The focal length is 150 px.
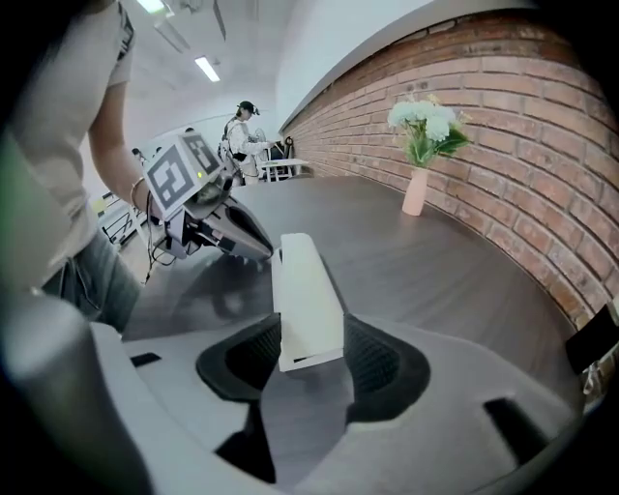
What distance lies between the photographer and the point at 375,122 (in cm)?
57.8

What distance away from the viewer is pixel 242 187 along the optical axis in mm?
676

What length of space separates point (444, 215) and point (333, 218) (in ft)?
1.252

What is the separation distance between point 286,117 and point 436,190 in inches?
101.53

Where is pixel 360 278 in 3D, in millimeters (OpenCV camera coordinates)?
(69, 50, 195)

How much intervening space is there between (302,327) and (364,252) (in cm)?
16.5

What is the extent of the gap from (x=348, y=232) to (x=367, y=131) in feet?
2.422

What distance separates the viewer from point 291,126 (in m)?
2.342

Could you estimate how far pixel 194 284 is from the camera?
0.603 feet

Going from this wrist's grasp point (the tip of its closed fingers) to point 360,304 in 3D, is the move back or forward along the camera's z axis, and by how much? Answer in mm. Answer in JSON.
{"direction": "forward", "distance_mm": 56}

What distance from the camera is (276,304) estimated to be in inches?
6.36

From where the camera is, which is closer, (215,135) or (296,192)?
(296,192)

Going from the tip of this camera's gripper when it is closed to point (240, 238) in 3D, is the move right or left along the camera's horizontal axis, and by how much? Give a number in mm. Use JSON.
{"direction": "left", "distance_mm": 84}

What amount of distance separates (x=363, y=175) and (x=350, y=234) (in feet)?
2.239

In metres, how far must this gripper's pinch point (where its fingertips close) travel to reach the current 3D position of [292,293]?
0.038

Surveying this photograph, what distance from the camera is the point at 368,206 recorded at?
1.342 ft

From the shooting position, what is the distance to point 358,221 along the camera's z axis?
330 millimetres

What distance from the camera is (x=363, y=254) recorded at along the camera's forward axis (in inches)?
9.25

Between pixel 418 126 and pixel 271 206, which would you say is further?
pixel 271 206

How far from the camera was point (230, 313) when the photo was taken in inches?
5.99

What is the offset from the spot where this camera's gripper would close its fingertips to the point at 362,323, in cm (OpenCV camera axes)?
(4.1, 0.0, -2.0)

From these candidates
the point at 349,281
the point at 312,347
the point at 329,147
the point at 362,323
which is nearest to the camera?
the point at 362,323

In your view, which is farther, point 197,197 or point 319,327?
point 197,197

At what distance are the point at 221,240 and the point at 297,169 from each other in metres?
1.701

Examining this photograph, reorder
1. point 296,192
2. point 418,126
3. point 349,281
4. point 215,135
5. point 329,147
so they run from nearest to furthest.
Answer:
point 349,281
point 418,126
point 296,192
point 329,147
point 215,135

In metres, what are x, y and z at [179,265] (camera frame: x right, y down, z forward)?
(-0.244, 0.041, 0.216)

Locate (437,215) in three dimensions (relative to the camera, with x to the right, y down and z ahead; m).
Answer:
(0.398, -0.089, 0.372)
